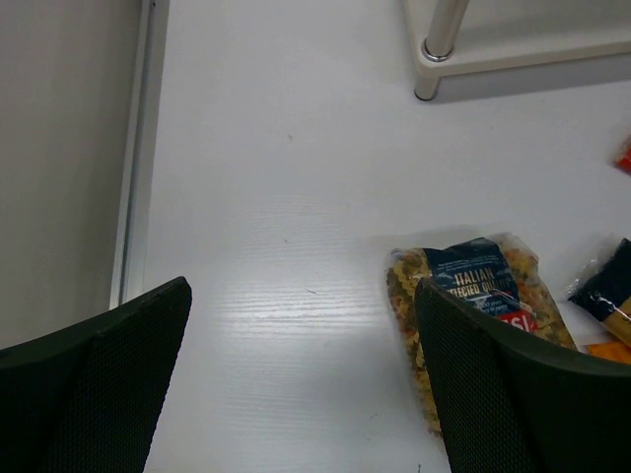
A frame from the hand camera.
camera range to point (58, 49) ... 16.7 inches
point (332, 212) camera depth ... 15.8 inches
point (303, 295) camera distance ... 15.1 inches
